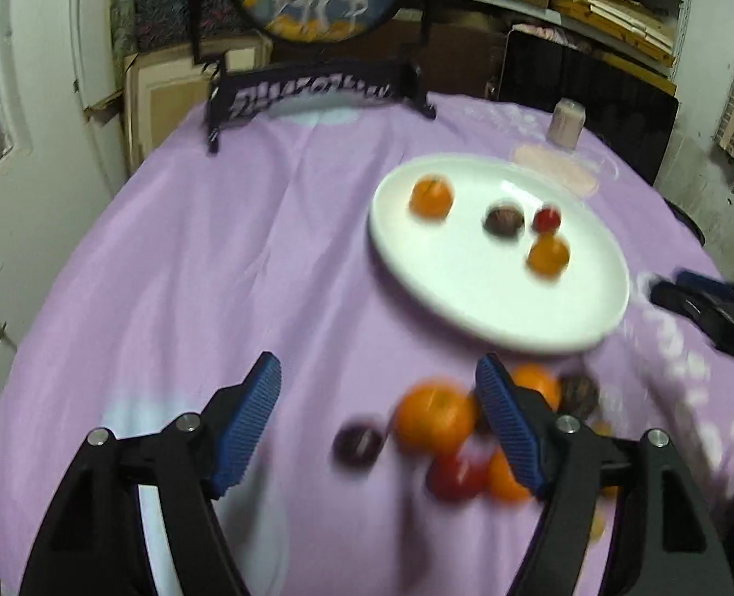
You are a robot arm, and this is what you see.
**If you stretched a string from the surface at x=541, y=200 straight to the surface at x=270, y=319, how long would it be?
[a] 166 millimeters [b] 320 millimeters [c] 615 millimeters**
b

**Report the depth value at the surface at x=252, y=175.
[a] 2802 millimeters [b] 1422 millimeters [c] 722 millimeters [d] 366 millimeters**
d

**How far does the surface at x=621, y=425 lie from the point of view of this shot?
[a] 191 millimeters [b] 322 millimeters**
a

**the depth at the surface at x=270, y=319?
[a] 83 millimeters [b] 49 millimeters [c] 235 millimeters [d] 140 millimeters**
c

